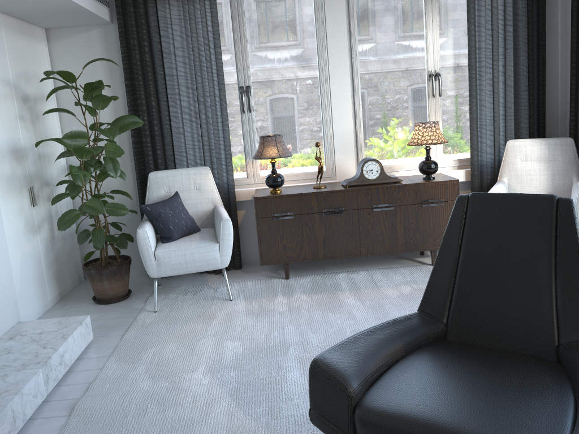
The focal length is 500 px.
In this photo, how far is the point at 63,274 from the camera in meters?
3.57

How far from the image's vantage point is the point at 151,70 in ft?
11.7

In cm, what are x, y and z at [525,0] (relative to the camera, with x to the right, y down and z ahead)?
(169, -141, 359)

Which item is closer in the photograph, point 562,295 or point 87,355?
point 562,295

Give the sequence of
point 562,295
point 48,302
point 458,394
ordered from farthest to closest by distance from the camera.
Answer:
point 48,302
point 562,295
point 458,394

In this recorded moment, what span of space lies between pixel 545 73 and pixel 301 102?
1816 millimetres

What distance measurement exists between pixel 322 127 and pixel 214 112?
32.1 inches

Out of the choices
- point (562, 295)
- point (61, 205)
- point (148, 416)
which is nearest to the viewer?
point (562, 295)

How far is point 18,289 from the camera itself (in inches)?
116

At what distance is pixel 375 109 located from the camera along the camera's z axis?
3.81 metres

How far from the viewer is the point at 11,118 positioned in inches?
120

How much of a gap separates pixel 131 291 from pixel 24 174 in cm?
103

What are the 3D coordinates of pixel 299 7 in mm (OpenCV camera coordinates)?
(77, -1392, 3670)

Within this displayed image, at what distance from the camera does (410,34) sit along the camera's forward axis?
373cm

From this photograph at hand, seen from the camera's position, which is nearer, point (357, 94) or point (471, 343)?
point (471, 343)

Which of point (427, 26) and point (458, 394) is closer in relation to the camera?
point (458, 394)

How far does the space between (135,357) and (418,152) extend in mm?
2513

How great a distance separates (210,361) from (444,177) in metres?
2.09

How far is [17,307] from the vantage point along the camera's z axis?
2736 mm

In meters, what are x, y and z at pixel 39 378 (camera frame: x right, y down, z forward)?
(-1.07, 0.78, 2.14)

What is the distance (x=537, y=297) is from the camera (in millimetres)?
1570

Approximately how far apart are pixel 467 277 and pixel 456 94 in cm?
245

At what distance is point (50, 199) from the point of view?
3.46 meters
